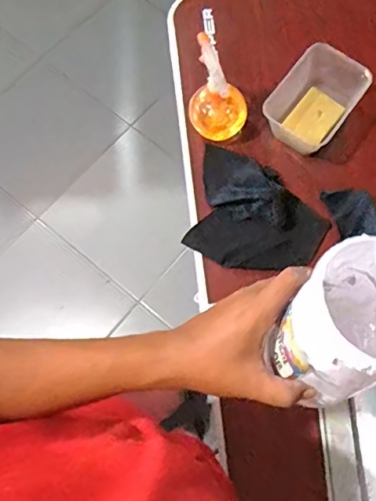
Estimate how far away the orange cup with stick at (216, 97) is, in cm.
78.6
